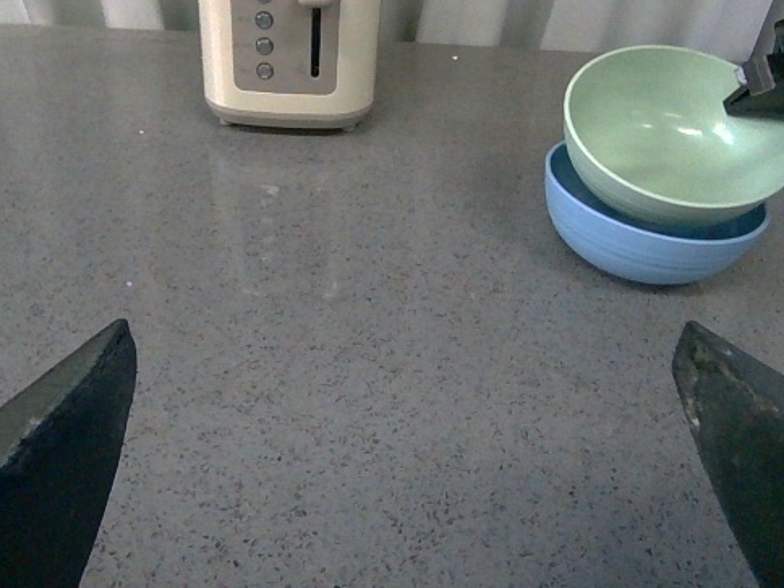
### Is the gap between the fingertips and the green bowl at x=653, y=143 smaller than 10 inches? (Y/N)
N.

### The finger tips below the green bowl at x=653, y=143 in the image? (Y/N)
Y.

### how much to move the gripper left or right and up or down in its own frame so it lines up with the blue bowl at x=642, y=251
Right by 6.4 inches / down by 5.3 inches.

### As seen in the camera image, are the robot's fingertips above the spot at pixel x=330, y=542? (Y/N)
Y.

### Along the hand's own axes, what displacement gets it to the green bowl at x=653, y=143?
Right by 8.3 inches / down by 4.5 inches / forward by 13.1 inches.

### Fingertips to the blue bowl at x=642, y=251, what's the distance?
About 12.2 inches.

